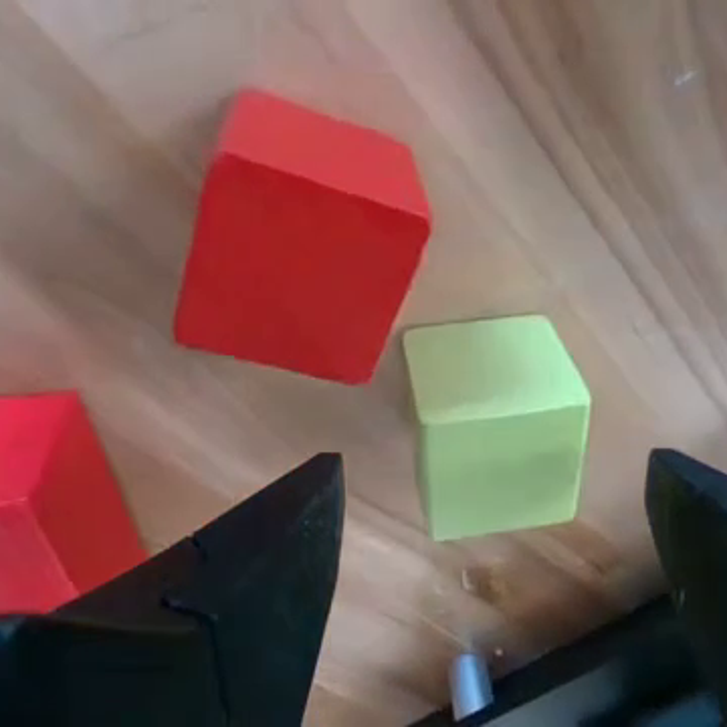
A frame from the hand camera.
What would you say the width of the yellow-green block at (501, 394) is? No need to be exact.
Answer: Somewhere near 3 cm.
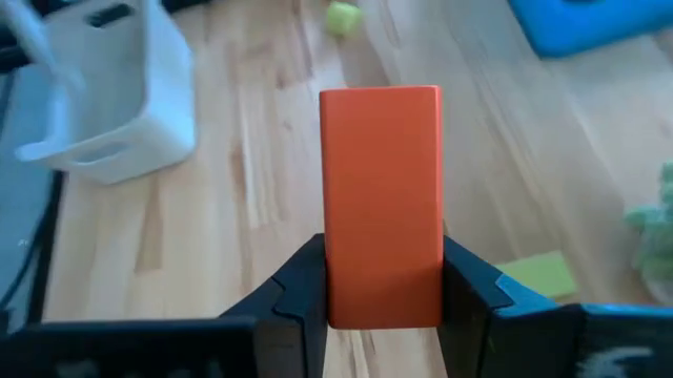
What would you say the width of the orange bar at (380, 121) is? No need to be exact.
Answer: Somewhere near 3 cm.
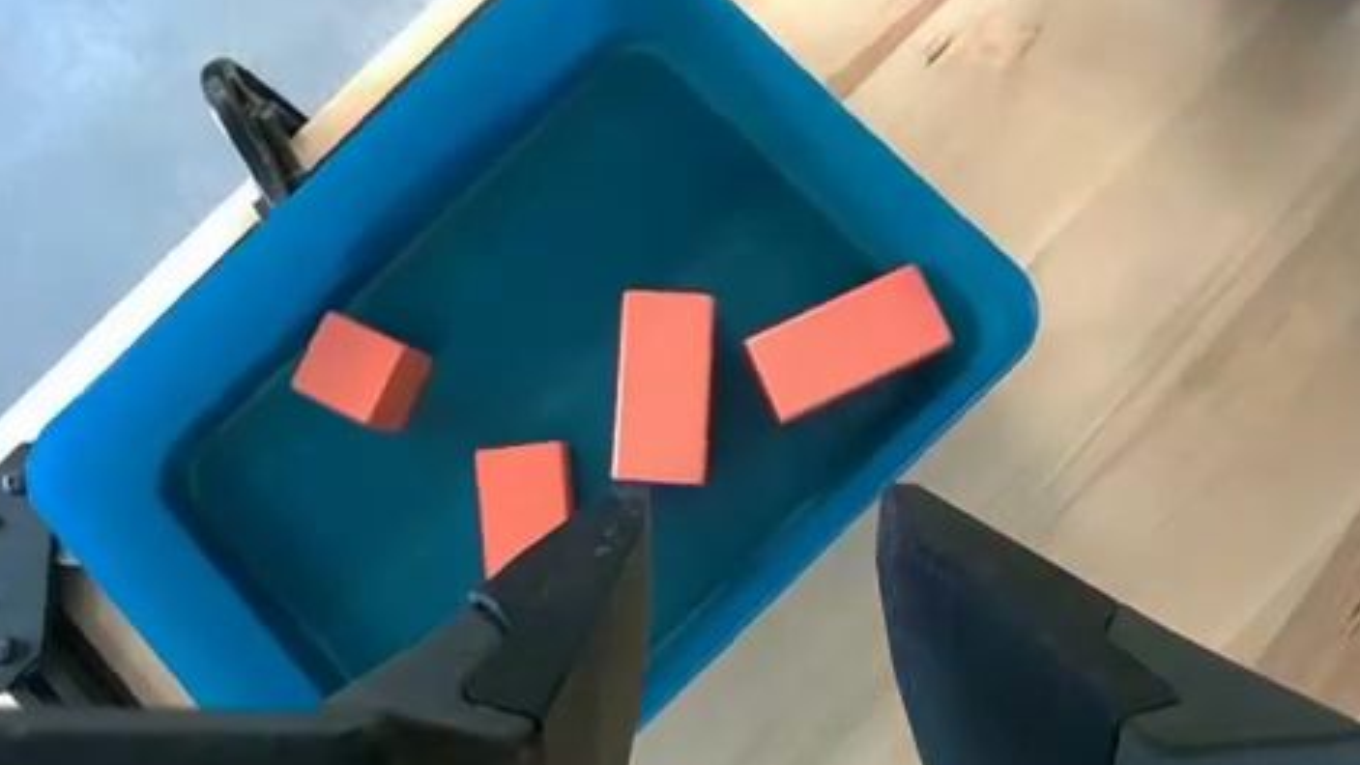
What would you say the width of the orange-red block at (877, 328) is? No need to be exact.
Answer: Somewhere near 3 cm.
